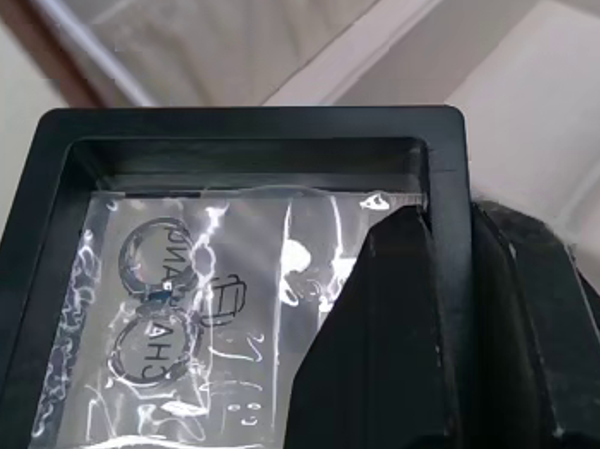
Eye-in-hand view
The distance of the square black plastic display case @ <211, 333> from the surface at <386, 24> is about 17 cm.
Of the surface at <448, 271> and the surface at <386, 24>, the one nearer the lens is the surface at <448, 271>.
Subtracting the depth of the surface at <9, 391> from that of the surface at <587, 151> gives 16 cm.
Along the camera's viewing axis, the square black plastic display case @ <211, 333> is 10 cm out.
The distance from the surface at <587, 151> to the surface at <9, 391> is 22 cm.
